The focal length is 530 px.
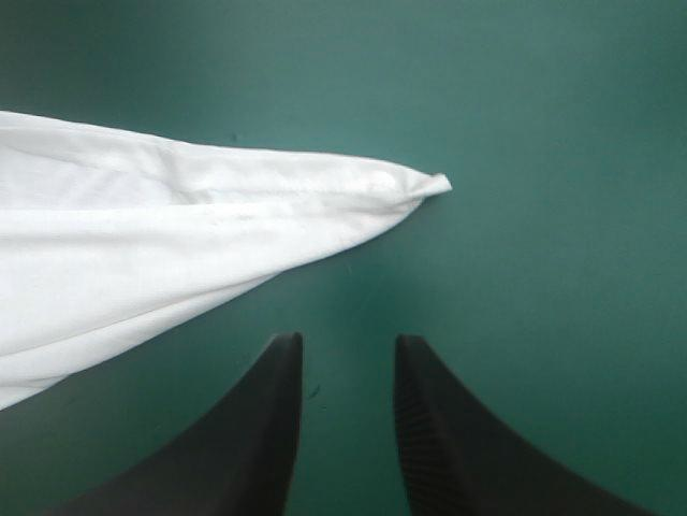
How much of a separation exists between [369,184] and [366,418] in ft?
0.434

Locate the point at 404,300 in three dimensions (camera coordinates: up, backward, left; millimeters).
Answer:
(-38, -302, -35)

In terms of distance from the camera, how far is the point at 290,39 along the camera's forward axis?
12.38 inches

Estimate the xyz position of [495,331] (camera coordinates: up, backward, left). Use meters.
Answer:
(-0.055, -0.299, -0.086)

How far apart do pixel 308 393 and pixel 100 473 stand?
0.125 m

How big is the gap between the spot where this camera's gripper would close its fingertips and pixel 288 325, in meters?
0.185

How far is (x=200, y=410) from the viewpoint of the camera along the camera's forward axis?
0.990 feet

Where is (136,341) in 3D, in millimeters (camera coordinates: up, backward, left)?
(-61, -301, 116)

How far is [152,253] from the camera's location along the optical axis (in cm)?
30.5

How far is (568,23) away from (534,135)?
0.069 meters

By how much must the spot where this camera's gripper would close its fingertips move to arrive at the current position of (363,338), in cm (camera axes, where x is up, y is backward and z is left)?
(-2.8, -17.9, -1.1)

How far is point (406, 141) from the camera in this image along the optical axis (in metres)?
0.307

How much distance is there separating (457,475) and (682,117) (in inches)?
12.14

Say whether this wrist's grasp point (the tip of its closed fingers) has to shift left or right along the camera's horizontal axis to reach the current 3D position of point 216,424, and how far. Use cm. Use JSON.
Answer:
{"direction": "left", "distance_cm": 2.1}

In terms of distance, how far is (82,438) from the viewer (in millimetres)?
302

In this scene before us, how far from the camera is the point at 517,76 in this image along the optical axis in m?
0.307

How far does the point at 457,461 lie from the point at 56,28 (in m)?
0.345

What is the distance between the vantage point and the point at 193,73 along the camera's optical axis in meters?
0.314

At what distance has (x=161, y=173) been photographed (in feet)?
1.014

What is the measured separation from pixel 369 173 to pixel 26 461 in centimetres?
25.4

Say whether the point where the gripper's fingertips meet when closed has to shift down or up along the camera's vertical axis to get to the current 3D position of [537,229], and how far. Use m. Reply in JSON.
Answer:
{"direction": "up", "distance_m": 0.034}

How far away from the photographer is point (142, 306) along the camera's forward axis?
0.990 feet
